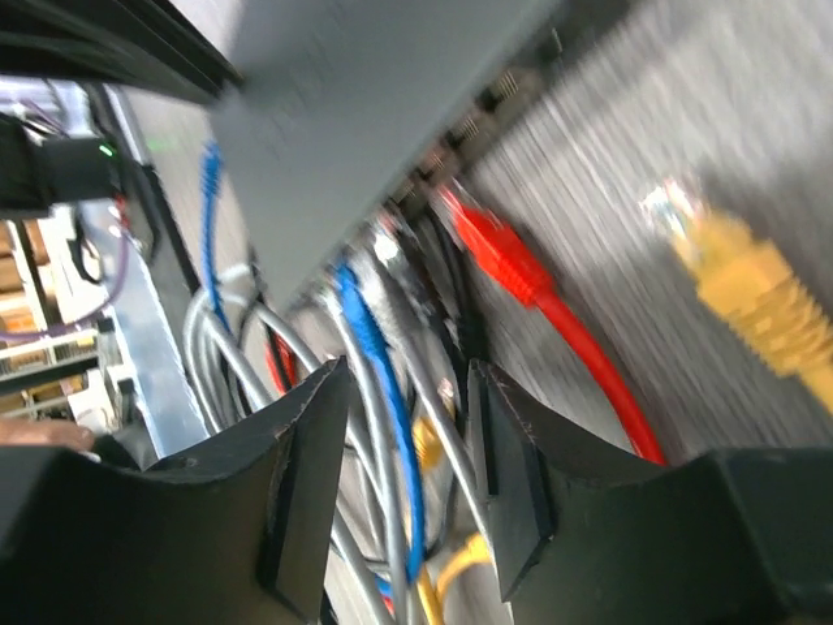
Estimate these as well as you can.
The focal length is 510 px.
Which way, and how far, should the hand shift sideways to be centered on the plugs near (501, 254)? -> Right: 25 millimetres
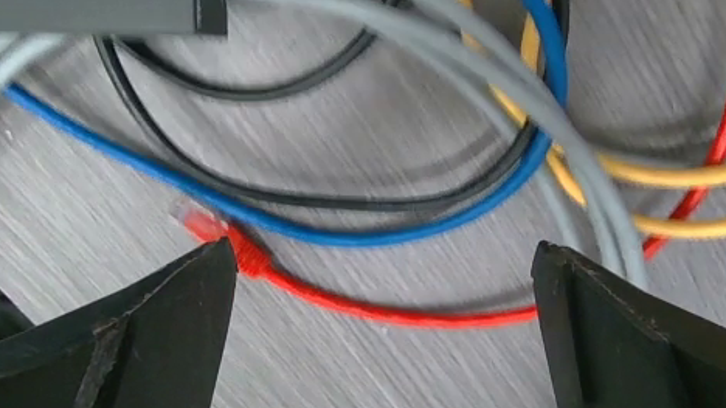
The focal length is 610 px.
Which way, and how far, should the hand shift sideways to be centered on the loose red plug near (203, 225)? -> Left: 75 millimetres
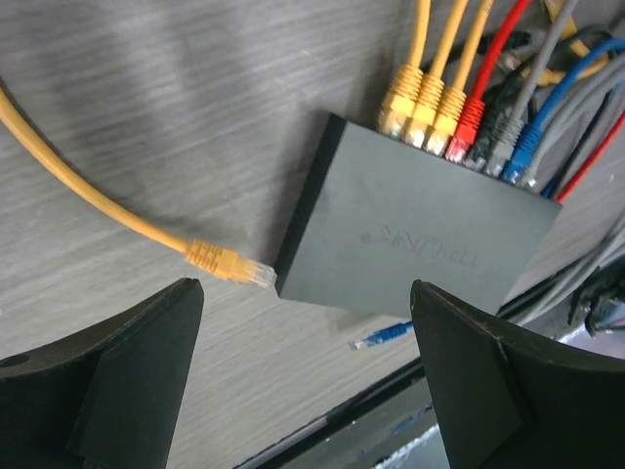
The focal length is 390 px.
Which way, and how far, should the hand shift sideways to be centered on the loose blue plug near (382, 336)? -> Right: 54 millimetres
